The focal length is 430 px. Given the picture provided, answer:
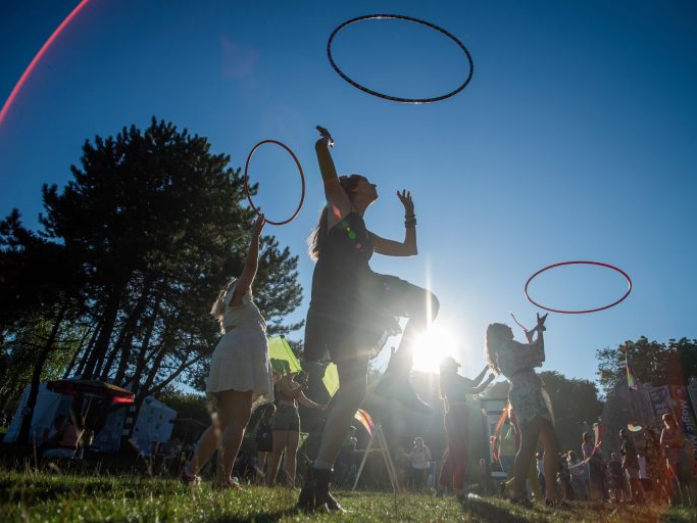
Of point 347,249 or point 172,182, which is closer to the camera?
point 347,249

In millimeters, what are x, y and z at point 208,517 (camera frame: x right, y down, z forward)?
(-687, 1258, 2145)

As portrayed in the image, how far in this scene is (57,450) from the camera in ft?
35.2

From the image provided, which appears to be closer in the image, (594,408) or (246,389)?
(246,389)

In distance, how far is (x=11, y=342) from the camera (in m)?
21.3

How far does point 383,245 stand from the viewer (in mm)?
4044

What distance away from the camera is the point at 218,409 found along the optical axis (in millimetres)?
4217

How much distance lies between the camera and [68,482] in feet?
11.6

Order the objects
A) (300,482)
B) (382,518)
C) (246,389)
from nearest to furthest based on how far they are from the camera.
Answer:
(382,518), (246,389), (300,482)

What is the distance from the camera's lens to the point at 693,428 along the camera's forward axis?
19.9m

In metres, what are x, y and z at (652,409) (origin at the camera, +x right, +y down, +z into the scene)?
(16.47, 7.99, 23.05)

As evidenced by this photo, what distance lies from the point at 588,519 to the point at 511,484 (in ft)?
4.55

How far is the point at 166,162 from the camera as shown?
68.6 feet

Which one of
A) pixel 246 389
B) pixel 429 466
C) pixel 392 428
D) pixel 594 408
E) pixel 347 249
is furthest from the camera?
pixel 594 408

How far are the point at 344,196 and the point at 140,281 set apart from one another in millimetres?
20765

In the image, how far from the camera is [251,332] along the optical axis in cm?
454

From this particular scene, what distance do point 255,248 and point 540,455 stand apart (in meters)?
15.2

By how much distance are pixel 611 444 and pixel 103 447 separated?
3028 centimetres

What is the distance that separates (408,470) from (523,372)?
556 inches

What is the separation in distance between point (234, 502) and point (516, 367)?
12.7ft

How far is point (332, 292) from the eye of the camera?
125 inches

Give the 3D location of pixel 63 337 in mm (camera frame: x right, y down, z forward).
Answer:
(-22006, 5886, 33981)

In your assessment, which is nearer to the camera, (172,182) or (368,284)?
(368,284)
